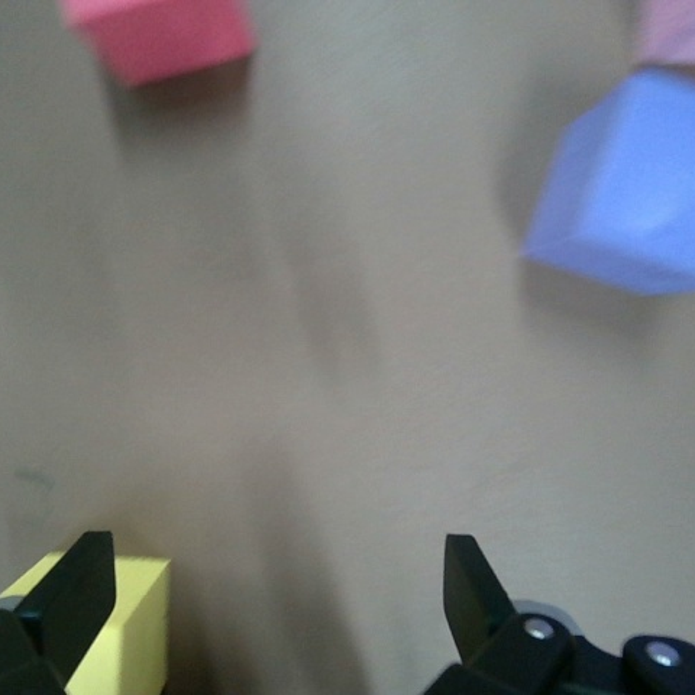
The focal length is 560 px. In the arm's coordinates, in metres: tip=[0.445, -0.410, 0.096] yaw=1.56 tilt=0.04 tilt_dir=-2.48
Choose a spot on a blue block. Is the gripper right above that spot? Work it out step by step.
Blue block: pixel (652, 209)
Spot straight below the gripper: (298, 473)
Offset right in the picture ~ 0.128 m
Offset up in the picture ~ 0.108 m
Picture right, in the arm's axes = (cos(yaw), sin(yaw)) = (cos(1.56), sin(1.56)) = (0.011, 1.000)
Picture up, in the arm's axes = (-sin(yaw), cos(yaw)) = (-1.000, 0.011)
Move = offset right * picture right + offset up * picture up = 0.128 * (0.011, 1.000) + 0.108 * (-1.000, 0.011) = (-0.107, 0.129) m
New position = tip + move = (0.445, -0.410) + (-0.107, 0.129) = (0.338, -0.281) m
Length of the move = sqrt((-0.107)**2 + 0.129**2) = 0.168 m
Lined up (within 0.02 m)? 0.168 >= 0.02, so no
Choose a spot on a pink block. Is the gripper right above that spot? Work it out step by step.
Pink block: pixel (146, 39)
Spot straight below the gripper: (298, 473)
Offset right in the picture ~ -0.055 m
Offset up in the picture ~ 0.182 m
Picture right, in the arm's axes = (cos(yaw), sin(yaw)) = (cos(1.56), sin(1.56)) = (0.011, 1.000)
Picture up, in the arm's axes = (-sin(yaw), cos(yaw)) = (-1.000, 0.011)
Move = offset right * picture right + offset up * picture up = -0.055 * (0.011, 1.000) + 0.182 * (-1.000, 0.011) = (-0.183, -0.053) m
New position = tip + move = (0.445, -0.410) + (-0.183, -0.053) = (0.262, -0.463) m
Length of the move = sqrt((-0.183)**2 + (-0.053)**2) = 0.191 m
Lined up (within 0.02 m)? 0.191 >= 0.02, so no
